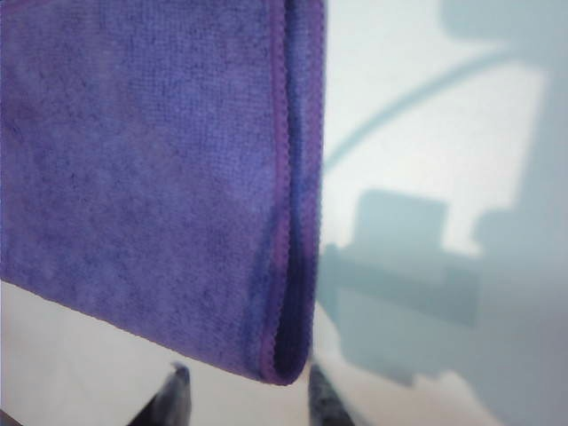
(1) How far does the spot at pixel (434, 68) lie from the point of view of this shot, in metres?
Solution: 0.112 m.
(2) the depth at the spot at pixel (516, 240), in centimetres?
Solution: 11.2 cm.
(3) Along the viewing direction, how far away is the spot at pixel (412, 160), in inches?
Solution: 4.8 in.
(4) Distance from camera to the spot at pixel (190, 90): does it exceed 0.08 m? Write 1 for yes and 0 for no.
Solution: 1
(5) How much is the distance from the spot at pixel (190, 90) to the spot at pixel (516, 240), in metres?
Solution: 0.113 m.
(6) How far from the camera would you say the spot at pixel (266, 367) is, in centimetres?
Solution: 13.8 cm.
